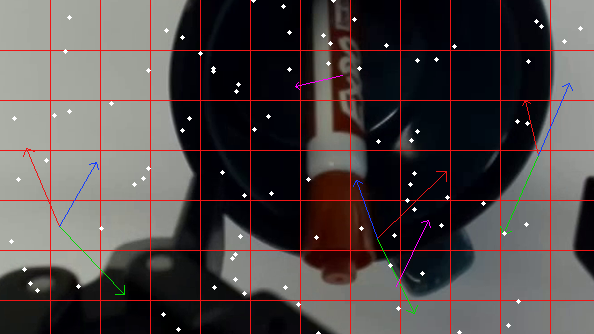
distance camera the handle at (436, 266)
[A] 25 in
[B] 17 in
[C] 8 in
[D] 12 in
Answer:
C
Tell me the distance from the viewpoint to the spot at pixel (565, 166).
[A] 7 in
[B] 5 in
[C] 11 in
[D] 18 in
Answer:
C
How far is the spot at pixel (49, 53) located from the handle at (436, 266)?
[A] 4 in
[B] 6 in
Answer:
B
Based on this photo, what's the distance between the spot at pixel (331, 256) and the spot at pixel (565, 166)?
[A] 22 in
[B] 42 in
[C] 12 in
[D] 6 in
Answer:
D
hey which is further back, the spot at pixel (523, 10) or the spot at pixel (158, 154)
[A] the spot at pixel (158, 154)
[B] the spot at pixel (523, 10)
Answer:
A
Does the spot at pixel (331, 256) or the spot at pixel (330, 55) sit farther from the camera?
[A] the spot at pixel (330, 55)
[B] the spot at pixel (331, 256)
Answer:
A
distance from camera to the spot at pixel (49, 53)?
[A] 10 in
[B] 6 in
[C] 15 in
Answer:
A
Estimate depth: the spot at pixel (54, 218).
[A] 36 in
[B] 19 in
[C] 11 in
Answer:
C
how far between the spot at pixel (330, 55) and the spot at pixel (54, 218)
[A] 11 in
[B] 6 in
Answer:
B
